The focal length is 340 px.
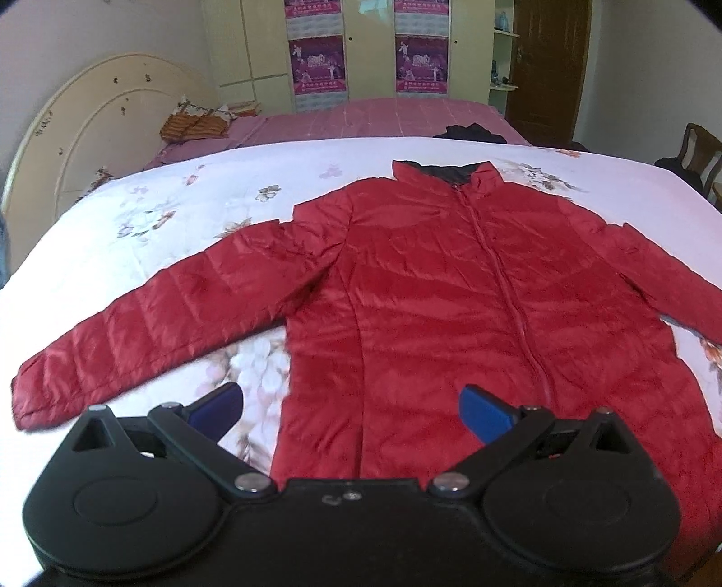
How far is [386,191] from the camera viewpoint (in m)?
0.439

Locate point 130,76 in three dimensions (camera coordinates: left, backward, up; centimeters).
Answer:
(104.0, -99.3, 106.1)

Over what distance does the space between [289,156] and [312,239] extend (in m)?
0.301

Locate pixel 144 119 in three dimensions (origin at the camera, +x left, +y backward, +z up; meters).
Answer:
(1.025, -1.189, 0.907)

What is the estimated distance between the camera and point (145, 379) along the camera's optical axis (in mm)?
274

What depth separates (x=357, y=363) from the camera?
0.919 ft

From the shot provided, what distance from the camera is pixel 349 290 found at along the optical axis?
33.6 centimetres

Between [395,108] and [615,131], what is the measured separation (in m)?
2.143

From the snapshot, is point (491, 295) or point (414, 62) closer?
point (491, 295)

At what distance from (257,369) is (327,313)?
0.084 meters

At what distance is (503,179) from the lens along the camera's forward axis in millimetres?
472

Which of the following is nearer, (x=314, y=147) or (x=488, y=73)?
(x=314, y=147)

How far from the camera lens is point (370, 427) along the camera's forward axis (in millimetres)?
240

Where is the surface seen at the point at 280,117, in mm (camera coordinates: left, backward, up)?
(460, -1755, 1149)

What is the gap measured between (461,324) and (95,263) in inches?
20.61

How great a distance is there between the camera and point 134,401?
10.32 inches

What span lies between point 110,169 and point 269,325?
130.8 centimetres

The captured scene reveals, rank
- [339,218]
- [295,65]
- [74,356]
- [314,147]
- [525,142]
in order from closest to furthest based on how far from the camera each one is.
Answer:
1. [74,356]
2. [339,218]
3. [314,147]
4. [525,142]
5. [295,65]

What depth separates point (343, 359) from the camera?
0.926 feet

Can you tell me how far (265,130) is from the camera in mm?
1608

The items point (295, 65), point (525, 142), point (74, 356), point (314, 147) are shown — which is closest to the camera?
point (74, 356)

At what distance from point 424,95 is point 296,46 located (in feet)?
3.303

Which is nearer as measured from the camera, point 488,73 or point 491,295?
point 491,295
